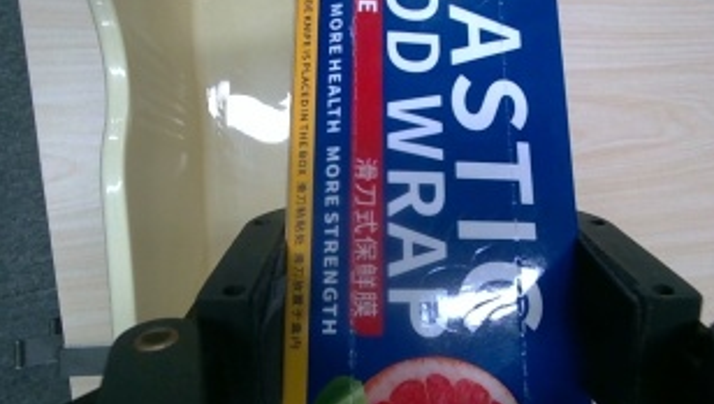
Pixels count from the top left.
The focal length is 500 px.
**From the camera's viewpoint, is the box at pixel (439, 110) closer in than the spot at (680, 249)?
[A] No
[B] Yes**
B

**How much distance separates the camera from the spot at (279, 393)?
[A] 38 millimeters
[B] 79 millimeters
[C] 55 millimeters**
B

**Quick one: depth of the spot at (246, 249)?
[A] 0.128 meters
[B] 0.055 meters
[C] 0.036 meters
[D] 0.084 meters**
D

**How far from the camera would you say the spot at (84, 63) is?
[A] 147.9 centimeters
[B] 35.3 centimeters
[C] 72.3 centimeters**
B

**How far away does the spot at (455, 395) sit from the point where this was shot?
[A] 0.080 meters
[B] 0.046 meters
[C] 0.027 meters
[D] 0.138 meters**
A

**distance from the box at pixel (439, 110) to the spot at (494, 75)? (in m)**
0.014 meters

